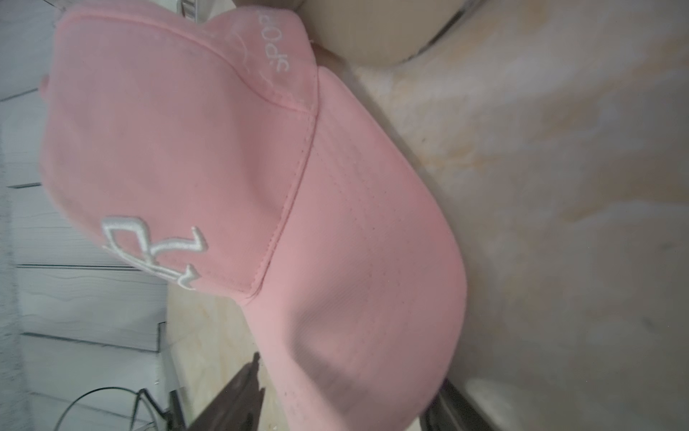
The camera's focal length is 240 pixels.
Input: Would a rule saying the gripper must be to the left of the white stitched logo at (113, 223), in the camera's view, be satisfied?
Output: no
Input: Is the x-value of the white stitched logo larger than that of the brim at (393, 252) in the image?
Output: no
